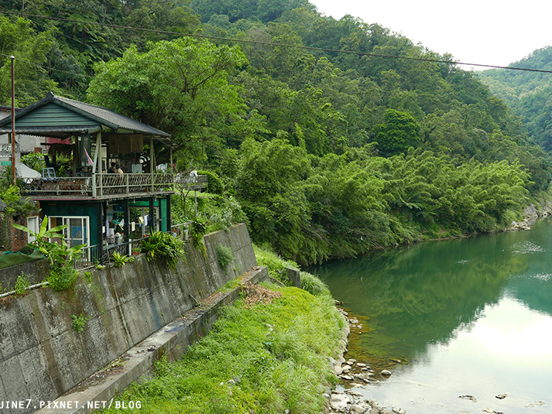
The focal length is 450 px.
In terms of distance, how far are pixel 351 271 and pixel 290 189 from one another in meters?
7.27

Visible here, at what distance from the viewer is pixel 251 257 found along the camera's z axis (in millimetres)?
21499

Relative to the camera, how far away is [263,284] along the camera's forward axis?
1993 cm

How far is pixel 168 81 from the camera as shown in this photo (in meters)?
20.2

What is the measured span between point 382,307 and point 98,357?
17557 millimetres

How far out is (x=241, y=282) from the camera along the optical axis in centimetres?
1805

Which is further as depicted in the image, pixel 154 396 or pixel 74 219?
pixel 74 219

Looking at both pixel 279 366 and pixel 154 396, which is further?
pixel 279 366

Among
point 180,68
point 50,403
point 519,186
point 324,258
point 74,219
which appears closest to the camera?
point 50,403

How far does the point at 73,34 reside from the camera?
1488 inches

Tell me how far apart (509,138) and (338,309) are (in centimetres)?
6797

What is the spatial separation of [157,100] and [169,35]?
27.2m

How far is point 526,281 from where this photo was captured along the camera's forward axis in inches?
1181

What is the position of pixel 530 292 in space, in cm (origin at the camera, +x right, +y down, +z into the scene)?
(1567, 524, 2770)

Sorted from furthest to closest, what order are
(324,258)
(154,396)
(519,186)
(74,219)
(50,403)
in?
(519,186) > (324,258) > (74,219) > (154,396) > (50,403)

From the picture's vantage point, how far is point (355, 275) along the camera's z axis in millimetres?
30535

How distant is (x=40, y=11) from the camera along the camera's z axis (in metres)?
34.0

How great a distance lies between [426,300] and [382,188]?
45.0 feet

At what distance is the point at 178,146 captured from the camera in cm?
2260

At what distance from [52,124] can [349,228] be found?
2652 cm

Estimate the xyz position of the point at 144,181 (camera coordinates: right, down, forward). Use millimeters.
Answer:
(-4070, -791, 14070)

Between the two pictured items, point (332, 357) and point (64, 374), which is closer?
point (64, 374)

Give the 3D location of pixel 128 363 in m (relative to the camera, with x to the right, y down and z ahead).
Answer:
(-3.32, 3.51, 10.22)
